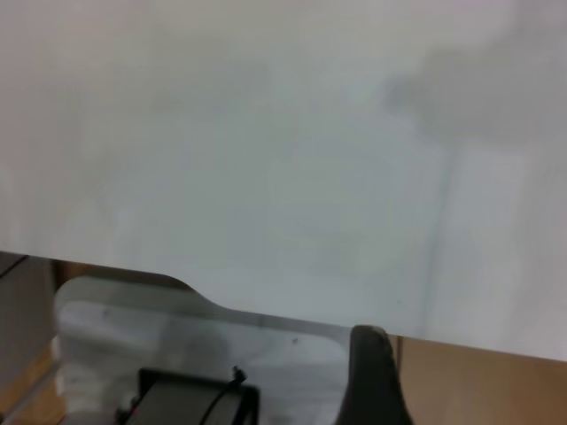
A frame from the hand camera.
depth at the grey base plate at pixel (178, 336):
82.8 cm
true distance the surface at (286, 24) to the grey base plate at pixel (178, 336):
58.1 cm
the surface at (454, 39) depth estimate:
34.9 cm
